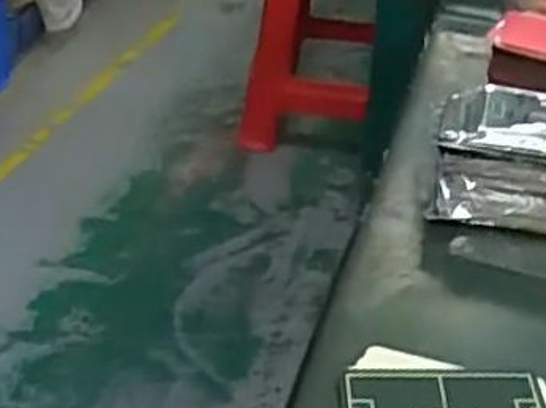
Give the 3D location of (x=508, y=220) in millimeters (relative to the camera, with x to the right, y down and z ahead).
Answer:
(123, 9, 467)

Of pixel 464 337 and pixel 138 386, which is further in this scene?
pixel 138 386

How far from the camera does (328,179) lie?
1.838 metres

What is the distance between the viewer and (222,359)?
4.819 ft

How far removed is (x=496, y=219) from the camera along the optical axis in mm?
467

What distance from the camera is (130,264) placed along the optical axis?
5.361 ft

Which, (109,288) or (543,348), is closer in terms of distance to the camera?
(543,348)

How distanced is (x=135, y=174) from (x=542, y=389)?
1.665 metres

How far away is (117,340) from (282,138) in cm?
69.9

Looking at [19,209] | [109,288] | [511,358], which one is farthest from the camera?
[19,209]

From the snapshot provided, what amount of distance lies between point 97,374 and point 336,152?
71.8 centimetres

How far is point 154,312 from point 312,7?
3.109 feet

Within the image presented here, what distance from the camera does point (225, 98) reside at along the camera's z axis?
2141mm

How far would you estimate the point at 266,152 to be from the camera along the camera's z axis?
1961mm

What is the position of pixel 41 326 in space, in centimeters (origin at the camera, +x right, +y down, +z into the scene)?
(-36.9, 19.5, 152.6)

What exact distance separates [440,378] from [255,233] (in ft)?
4.440

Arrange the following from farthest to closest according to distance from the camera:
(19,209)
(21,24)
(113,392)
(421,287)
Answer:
(21,24), (19,209), (113,392), (421,287)

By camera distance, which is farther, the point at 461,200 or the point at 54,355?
the point at 54,355

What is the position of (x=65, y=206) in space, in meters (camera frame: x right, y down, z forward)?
(-0.414, 0.003, 1.883)

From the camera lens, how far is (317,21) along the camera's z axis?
2.264m

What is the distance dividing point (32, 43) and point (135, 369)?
3.968 ft

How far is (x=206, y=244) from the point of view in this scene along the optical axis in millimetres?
1712

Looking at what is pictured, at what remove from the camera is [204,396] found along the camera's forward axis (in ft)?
4.608
